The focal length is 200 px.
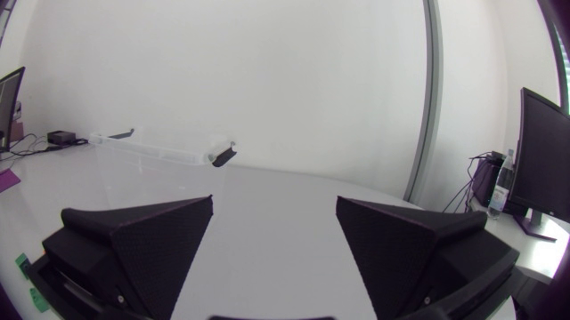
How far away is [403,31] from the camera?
0.682 meters

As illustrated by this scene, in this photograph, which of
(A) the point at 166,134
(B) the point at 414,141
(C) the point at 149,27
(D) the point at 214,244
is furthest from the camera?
(B) the point at 414,141

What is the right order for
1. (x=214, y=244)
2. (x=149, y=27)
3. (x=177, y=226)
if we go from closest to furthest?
(x=177, y=226) < (x=214, y=244) < (x=149, y=27)

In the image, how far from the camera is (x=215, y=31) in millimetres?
677

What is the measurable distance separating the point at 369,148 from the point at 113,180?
2.864 ft

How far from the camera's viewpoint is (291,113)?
763 millimetres

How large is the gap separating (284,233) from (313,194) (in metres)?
0.245

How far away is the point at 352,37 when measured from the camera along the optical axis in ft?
2.283

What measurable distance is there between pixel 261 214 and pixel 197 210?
15.61 inches

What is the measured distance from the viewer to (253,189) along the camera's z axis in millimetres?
592

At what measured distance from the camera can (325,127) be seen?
77.9 centimetres

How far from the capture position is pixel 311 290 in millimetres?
246

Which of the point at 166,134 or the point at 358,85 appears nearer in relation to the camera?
the point at 166,134

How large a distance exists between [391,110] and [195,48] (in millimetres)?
857

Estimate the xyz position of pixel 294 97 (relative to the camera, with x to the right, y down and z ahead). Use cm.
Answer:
(6.6, -19.9, 74.9)

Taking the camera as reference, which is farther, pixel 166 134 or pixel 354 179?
pixel 354 179

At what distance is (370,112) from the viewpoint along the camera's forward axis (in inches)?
30.27

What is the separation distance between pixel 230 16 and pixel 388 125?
80.4 centimetres

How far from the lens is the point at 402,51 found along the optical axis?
2.314 feet

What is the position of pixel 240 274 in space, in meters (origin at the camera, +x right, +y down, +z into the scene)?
(-0.057, 0.192, 0.266)

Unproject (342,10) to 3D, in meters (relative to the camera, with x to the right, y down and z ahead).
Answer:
(0.272, -0.583, 0.666)

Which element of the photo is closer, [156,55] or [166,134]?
[166,134]

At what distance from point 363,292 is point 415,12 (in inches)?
44.90
